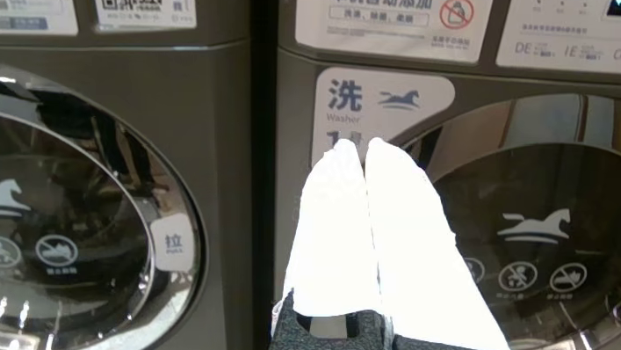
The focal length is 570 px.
Q1. Could you estimate how far point x=284, y=98 is from the camera? Use centimeters. No need to be exact.
A1. 65

Q2. Find the distance between point x=144, y=83 and the camera. Use centimeters. No need to be exact.
A2. 64

Q3. Which one is closer up, point x=481, y=249 or point x=456, y=48?
A3. point x=456, y=48

Q4. What's the depth of point x=283, y=18 in this frame? Use centimeters. No need to be exact.
A4. 60

Q5. How much distance separates the camera from point x=123, y=148? Use centimeters. No need to be exact.
A5. 69

Q6. Can you tell how far point x=150, y=29 is from the camera? Use centimeters. No need to be exact.
A6. 60

